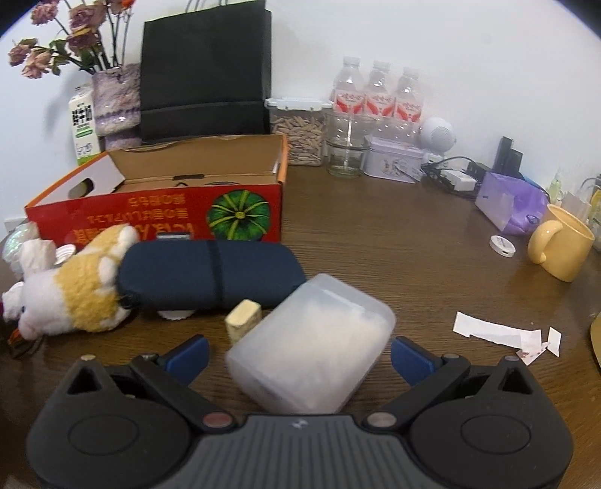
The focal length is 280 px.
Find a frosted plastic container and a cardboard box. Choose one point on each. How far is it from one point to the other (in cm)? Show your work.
Frosted plastic container: pixel (305, 359), depth ≈ 14.1 cm
Cardboard box: pixel (220, 187), depth ≈ 22.7 cm
Gap across the image ≈ 13.8 cm
Depth gap = 22.7 - 14.1 = 8.6 cm
Distance = √(gap across the image² + depth gap²) = √(13.8² + 8.6²) = 16.3 cm
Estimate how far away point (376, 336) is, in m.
0.152
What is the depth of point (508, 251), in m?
0.298
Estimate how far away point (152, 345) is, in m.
0.179
